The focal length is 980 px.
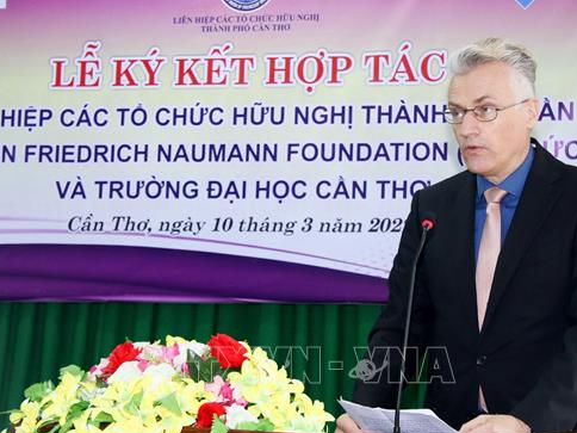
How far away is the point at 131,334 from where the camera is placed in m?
4.26

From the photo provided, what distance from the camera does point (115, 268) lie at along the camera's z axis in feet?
13.4

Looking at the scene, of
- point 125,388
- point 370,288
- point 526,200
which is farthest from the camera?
point 370,288

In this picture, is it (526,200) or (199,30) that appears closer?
(526,200)

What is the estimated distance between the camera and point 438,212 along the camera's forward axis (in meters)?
2.56

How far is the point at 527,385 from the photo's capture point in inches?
89.0

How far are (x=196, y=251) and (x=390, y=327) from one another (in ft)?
5.42

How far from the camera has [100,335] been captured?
169 inches

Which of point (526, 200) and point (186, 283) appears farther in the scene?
point (186, 283)

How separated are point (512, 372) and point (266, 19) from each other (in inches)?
90.2

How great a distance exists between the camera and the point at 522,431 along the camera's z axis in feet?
6.10

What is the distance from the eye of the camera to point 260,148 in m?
4.03

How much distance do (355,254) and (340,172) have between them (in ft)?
1.12

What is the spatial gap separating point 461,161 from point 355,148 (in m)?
0.43

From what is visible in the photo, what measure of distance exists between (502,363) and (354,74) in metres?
1.96

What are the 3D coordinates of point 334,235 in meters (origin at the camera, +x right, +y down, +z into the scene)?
(0.18, 0.08, 3.89)

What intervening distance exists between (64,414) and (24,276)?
2.64 metres

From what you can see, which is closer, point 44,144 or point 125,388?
point 125,388

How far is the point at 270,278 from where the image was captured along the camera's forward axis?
155 inches

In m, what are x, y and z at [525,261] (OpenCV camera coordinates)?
(0.56, 0.11, 2.32)

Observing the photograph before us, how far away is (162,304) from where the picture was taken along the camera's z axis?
4.26 meters

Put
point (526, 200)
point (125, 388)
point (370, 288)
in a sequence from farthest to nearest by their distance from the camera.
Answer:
point (370, 288) > point (526, 200) > point (125, 388)

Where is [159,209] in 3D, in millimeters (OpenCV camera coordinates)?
(-535, -30, 4064)
